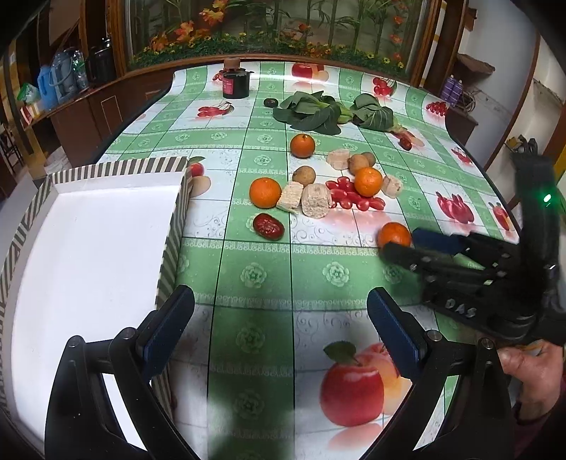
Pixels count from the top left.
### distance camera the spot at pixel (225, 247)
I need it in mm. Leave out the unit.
185

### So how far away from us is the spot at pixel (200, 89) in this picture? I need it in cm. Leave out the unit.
43.1

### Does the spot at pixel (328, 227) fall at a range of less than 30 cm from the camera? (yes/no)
yes

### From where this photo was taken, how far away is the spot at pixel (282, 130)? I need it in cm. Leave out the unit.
31.4

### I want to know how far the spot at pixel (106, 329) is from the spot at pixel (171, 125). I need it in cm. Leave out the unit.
32.9

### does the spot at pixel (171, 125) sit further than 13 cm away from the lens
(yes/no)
yes

